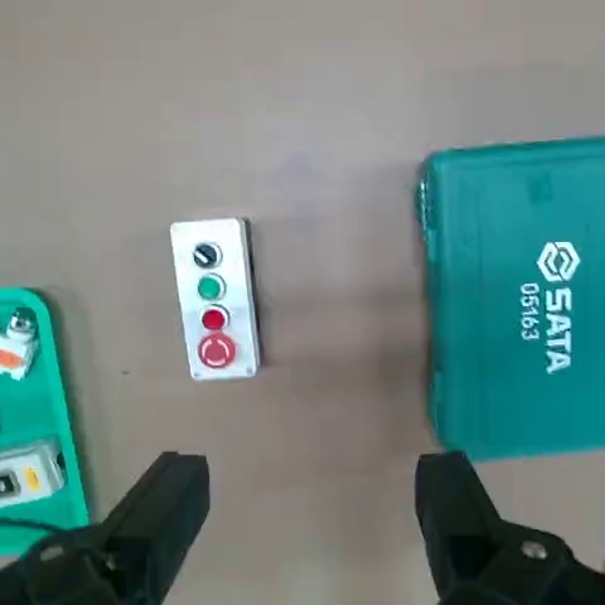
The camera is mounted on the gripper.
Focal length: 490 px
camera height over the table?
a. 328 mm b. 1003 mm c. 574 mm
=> c
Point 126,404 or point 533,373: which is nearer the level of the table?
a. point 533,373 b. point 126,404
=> b
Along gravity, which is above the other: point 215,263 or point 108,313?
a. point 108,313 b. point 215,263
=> b
